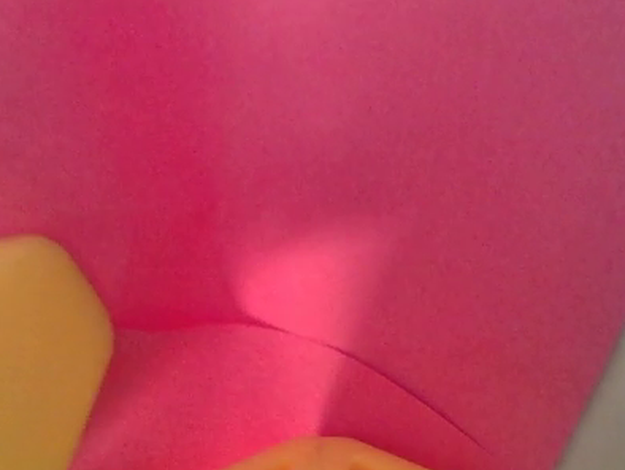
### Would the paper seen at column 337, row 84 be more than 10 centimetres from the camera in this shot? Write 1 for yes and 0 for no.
0

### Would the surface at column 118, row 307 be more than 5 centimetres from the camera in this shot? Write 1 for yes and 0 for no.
1

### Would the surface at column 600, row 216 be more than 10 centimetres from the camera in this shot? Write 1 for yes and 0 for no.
0

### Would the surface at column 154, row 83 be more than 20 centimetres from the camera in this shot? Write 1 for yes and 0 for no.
0

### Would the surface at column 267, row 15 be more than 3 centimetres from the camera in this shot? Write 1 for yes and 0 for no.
1

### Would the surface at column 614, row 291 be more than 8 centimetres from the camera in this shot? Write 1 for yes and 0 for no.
0

